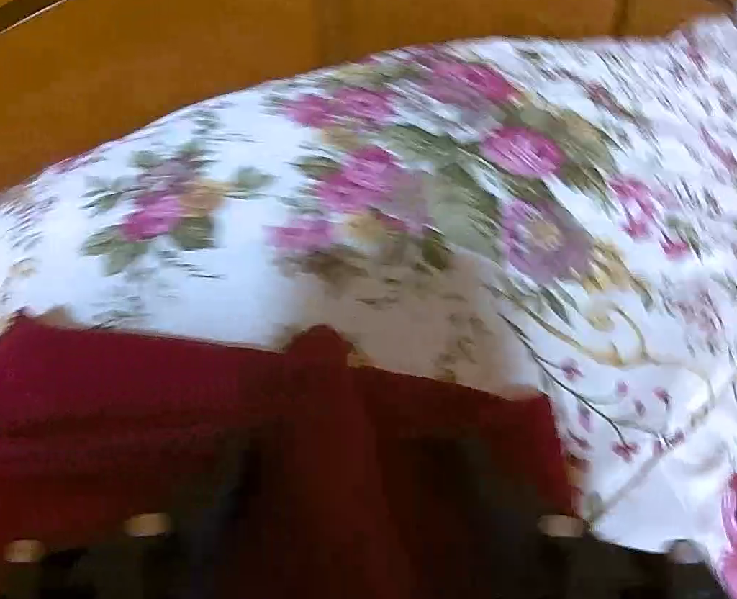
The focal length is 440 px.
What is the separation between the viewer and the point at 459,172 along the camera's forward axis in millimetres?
234

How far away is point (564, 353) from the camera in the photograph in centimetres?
15.9

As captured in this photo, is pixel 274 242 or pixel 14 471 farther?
pixel 274 242

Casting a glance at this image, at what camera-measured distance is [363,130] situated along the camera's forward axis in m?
0.26

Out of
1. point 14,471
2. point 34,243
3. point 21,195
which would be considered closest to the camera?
point 14,471

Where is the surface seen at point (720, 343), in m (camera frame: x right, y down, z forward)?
(0.167, 0.017, 0.159)

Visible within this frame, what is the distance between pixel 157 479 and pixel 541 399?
12.5cm

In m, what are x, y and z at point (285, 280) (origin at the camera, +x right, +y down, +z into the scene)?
(-0.035, -0.008, 0.184)

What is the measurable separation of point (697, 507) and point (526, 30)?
475 mm

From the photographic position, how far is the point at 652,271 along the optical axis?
190mm

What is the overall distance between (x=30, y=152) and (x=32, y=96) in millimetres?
53

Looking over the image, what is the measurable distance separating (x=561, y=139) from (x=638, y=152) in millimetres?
66

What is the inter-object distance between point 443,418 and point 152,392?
9.3 centimetres

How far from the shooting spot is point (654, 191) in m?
0.23

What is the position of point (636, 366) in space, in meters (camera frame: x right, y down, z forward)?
(0.108, 0.025, 0.153)

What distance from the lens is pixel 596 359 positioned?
0.514ft

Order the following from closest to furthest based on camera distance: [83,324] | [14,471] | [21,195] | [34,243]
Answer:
1. [14,471]
2. [83,324]
3. [34,243]
4. [21,195]

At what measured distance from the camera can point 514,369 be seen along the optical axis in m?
0.15

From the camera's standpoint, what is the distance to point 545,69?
1.084 feet

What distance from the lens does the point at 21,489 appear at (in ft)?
0.34

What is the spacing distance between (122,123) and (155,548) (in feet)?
1.21

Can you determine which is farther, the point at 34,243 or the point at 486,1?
the point at 486,1

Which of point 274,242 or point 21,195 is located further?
point 21,195
